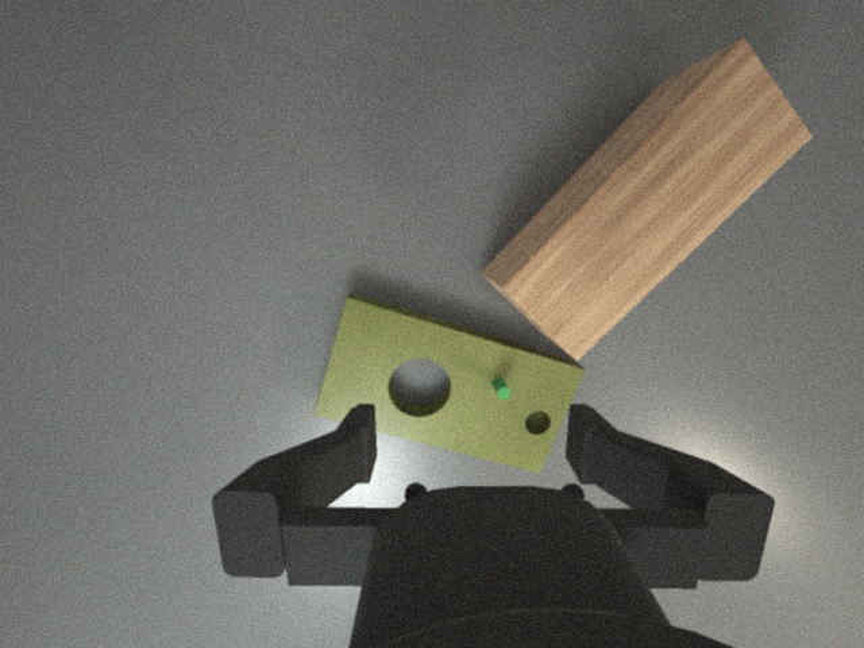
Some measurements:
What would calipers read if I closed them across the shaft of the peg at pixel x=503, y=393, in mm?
8 millimeters.
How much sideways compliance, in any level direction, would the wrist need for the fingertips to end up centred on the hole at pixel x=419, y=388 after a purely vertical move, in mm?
29 millimeters.
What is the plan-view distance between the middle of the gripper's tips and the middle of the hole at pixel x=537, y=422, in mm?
77 millimeters.
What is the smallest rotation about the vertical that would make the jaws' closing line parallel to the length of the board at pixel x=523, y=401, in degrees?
19 degrees.
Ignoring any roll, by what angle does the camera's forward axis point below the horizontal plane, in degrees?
75 degrees.
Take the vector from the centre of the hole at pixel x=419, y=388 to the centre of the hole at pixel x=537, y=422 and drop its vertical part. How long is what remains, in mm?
80 millimeters.
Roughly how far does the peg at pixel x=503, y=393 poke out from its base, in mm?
15 millimeters.
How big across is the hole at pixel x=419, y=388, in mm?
39 millimeters.
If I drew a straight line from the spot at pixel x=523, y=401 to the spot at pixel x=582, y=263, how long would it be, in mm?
99 millimeters.
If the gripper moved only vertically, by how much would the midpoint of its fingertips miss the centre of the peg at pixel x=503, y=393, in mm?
38 millimeters.
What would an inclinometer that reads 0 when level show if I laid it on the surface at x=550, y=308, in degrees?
0 degrees.
